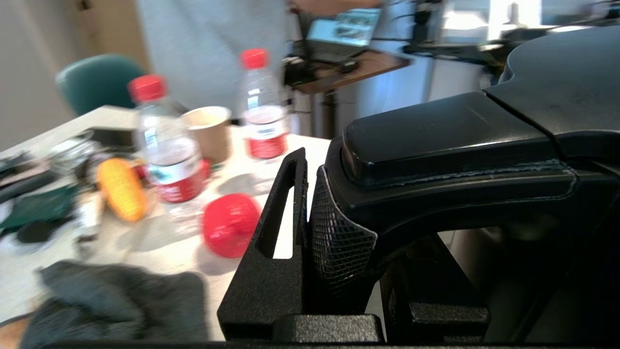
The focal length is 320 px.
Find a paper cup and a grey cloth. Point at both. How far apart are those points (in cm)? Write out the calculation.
Paper cup: pixel (208, 131), depth ≈ 51.1 cm
Grey cloth: pixel (121, 300), depth ≈ 31.3 cm
Difference across the image ≈ 20.1 cm
Depth difference = 51.1 - 31.3 = 19.8 cm
Total distance = sqrt(difference across the image^2 + depth difference^2) = sqrt(20.1^2 + 19.8^2) = 28.2 cm
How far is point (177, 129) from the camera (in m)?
0.363
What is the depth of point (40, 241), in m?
0.420
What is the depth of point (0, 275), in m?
0.387
